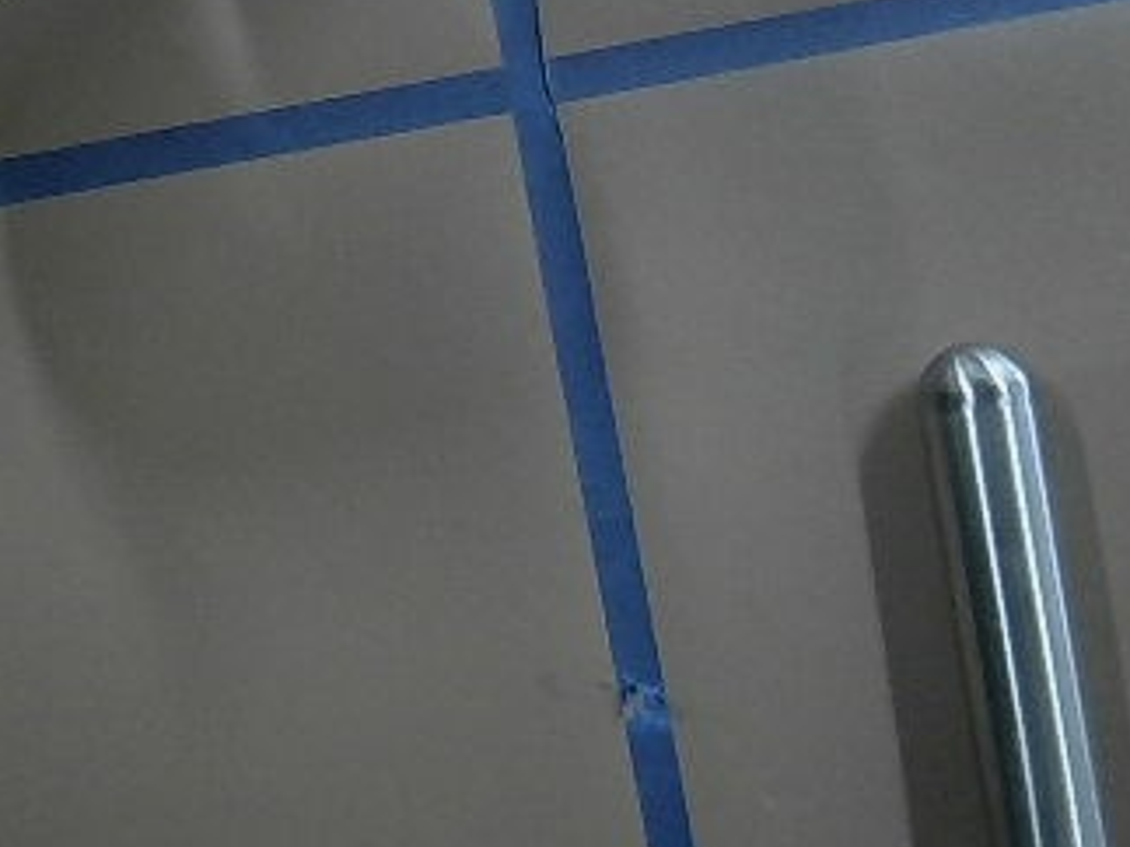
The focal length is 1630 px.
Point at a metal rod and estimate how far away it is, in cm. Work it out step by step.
Pixel: (977, 397)
Edges: (998, 775), (1094, 759)
Apparent span = sqrt((1094 - 998)^2 + (775 - 759)^2) = 97 px
Real span ≈ 2.0 cm
Distance from the camera = focal length * real span / apparent span = 1630 * 2.0 / 97 = 33.6 cm
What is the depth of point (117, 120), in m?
0.344
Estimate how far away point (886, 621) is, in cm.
34.6
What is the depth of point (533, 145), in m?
0.345
